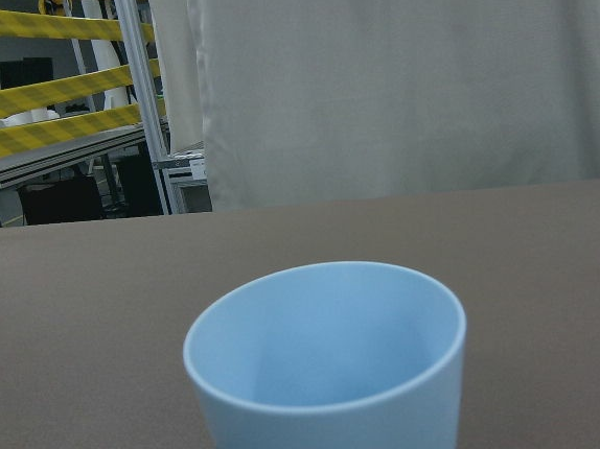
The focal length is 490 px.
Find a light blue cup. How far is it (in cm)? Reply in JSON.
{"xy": [269, 383], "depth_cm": 19.4}
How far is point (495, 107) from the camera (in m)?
1.031
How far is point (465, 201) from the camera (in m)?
0.484
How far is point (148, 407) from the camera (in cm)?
24.0
